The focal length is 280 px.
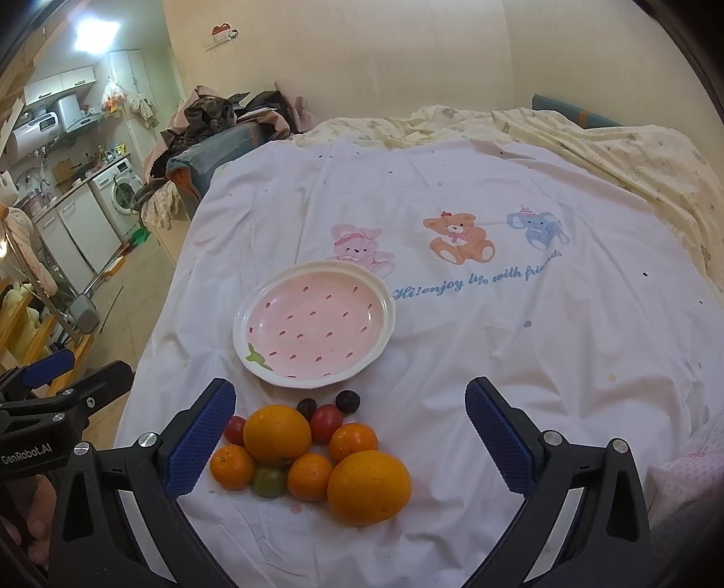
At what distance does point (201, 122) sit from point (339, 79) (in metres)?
0.96

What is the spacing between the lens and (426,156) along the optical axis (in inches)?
27.46

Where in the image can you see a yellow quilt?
(633, 158)

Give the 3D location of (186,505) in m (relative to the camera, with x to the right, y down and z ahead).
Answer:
(-0.155, 0.193, 0.175)

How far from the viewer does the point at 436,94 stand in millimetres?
1296

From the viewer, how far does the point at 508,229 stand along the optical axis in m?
0.41

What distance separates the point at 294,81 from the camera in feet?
3.97

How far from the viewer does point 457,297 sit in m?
0.34

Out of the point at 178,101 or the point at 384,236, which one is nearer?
the point at 384,236

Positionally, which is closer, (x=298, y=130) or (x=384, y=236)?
(x=384, y=236)

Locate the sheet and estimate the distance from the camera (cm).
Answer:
(497, 339), 28.3 cm

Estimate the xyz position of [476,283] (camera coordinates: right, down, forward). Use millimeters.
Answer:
(167, -23, 346)

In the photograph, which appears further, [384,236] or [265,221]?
[265,221]

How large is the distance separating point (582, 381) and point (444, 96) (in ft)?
5.74

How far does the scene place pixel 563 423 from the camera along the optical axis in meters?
0.20

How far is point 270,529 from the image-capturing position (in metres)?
0.17

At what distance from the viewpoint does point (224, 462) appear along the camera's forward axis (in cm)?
20.0

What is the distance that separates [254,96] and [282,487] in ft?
5.81

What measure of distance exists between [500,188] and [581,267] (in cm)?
28.2

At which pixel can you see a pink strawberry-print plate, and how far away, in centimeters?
(385,301), 34.0 centimeters
